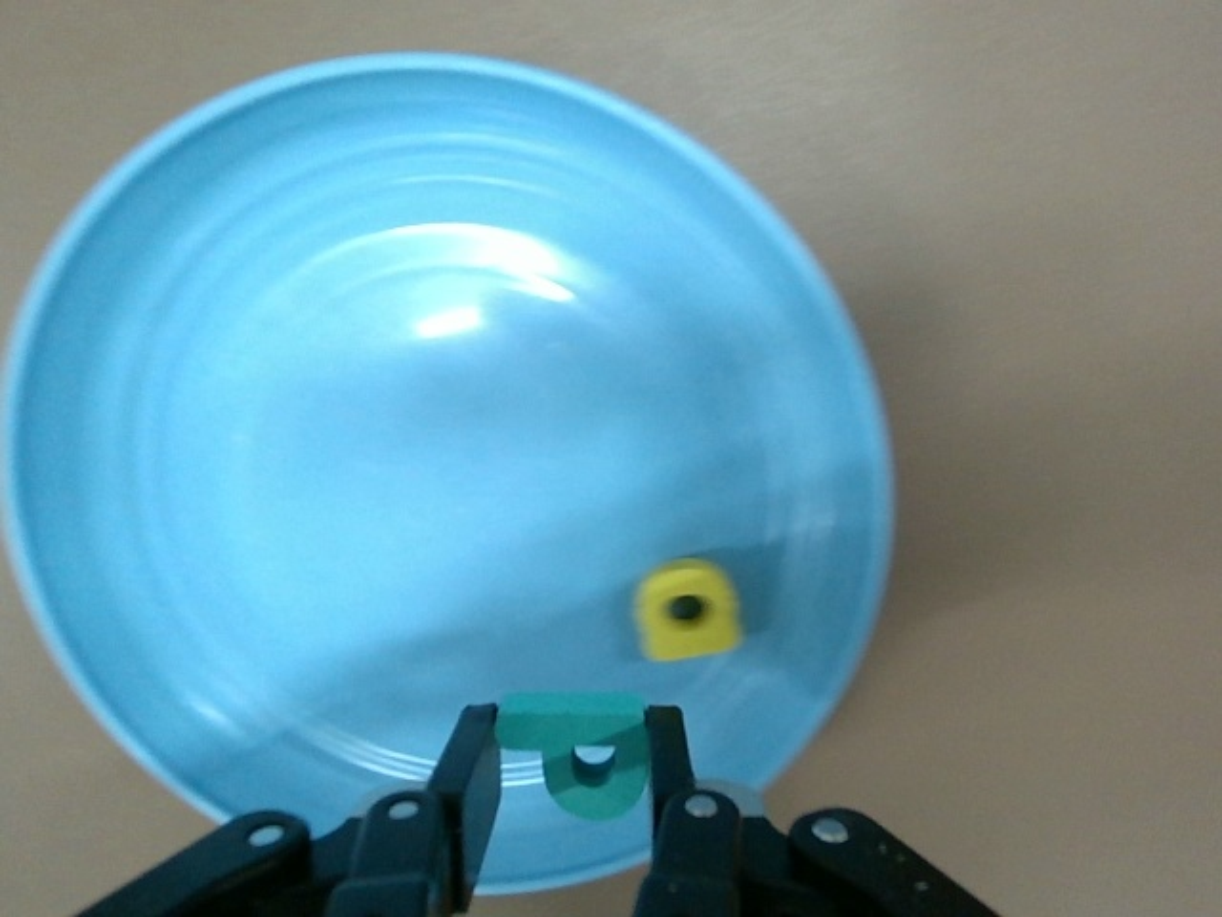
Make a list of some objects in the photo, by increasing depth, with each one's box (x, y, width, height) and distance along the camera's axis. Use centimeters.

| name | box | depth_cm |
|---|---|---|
| blue plate | [6, 55, 886, 837] | 17.9 |
| yellow plastic part | [636, 558, 107, 103] | 18.8 |

